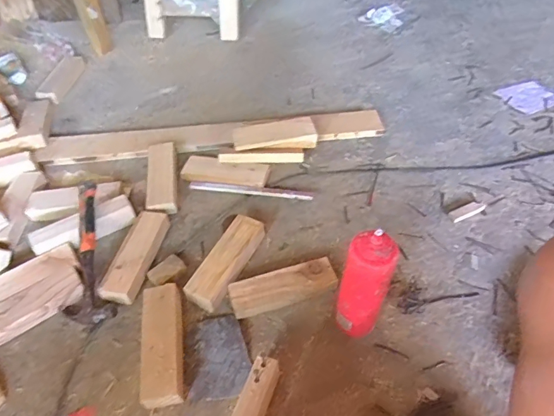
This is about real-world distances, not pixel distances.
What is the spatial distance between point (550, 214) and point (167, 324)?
803 millimetres

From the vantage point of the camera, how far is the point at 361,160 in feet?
3.394

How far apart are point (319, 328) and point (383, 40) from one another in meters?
1.058

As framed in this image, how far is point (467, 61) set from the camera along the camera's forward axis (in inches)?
52.13

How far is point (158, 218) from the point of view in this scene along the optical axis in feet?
2.918

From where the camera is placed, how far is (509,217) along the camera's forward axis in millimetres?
918

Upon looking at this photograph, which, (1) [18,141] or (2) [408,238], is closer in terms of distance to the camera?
(2) [408,238]

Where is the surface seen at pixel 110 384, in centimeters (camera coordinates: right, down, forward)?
(-27.5, 29.0, 71.3)

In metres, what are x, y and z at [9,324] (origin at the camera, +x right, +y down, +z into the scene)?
(-0.471, 0.204, 0.760)

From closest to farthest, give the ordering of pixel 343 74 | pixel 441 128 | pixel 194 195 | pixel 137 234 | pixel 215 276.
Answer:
pixel 215 276 < pixel 137 234 < pixel 194 195 < pixel 441 128 < pixel 343 74

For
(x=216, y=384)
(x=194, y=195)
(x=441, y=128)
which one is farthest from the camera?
(x=441, y=128)

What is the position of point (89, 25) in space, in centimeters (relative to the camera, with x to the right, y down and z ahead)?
(-58.6, -56.9, 135.1)

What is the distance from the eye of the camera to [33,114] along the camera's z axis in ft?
3.933

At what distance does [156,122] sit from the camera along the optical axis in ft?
3.920

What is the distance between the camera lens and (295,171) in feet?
3.279

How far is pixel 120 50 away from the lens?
140.9 cm

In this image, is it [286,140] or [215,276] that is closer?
[215,276]

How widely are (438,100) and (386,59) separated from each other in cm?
26.0

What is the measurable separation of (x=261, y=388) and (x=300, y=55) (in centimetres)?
104.4

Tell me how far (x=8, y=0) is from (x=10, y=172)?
95.2cm

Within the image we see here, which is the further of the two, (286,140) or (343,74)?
(343,74)

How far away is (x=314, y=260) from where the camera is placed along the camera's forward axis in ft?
2.662

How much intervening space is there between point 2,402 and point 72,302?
18.2 centimetres
